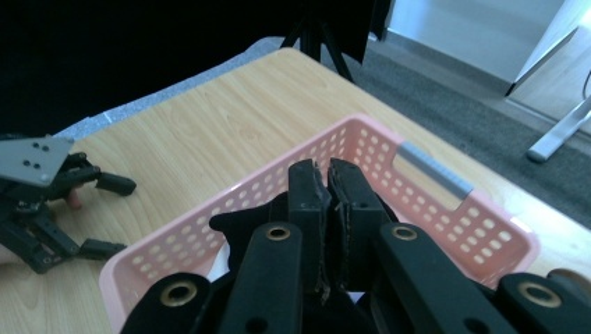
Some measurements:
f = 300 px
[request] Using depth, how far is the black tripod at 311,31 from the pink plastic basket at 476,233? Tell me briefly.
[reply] Around 131.9 centimetres.
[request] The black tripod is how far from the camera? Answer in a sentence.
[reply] The black tripod sits about 140.1 centimetres away.
